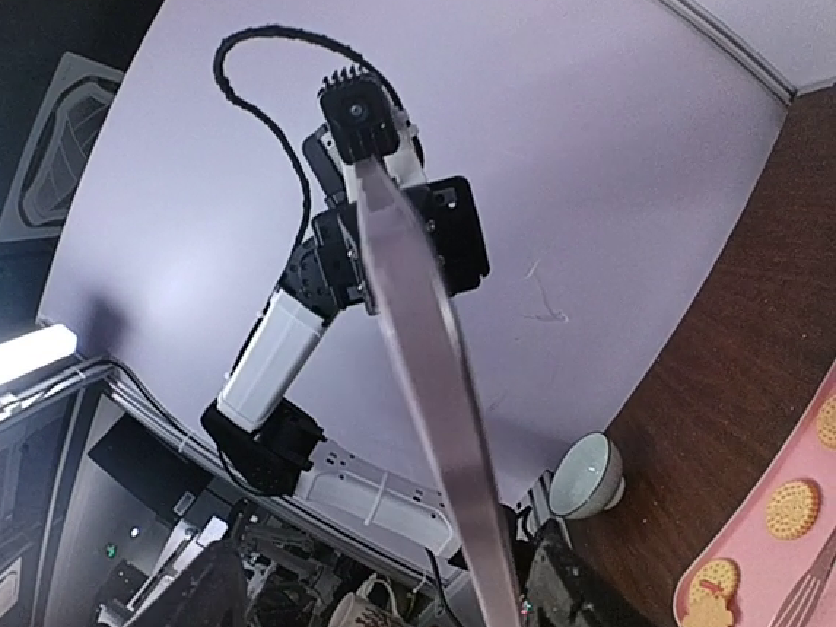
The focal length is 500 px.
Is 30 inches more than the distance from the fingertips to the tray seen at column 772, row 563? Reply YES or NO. YES
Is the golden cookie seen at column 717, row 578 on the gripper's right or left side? right
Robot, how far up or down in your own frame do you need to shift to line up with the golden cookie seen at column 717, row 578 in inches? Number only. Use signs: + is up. -9.3
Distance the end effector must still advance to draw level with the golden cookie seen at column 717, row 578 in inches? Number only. 4.6
